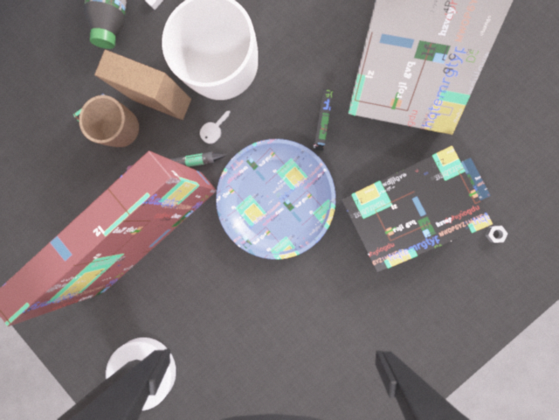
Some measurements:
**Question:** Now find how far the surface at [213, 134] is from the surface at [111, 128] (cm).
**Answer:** ~14.6 cm

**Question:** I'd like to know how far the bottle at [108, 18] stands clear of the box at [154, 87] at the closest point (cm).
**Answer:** ~4.9 cm

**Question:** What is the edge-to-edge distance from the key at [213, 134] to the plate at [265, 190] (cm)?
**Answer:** ~4.1 cm

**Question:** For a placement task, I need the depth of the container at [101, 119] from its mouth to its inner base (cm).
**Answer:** ~4.1 cm

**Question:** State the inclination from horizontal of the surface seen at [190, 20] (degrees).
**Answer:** ~86 deg

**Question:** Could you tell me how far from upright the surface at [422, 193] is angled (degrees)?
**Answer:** ~80 deg

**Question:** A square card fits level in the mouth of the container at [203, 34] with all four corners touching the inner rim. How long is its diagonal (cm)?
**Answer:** ~10.5 cm

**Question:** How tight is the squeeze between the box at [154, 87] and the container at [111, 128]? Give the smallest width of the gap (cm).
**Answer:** ~1.2 cm

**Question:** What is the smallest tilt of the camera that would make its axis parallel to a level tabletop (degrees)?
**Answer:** ~84 deg

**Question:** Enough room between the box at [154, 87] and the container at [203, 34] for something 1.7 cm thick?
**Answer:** no

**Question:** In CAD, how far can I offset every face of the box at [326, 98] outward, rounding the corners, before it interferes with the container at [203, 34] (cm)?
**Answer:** ~9.3 cm

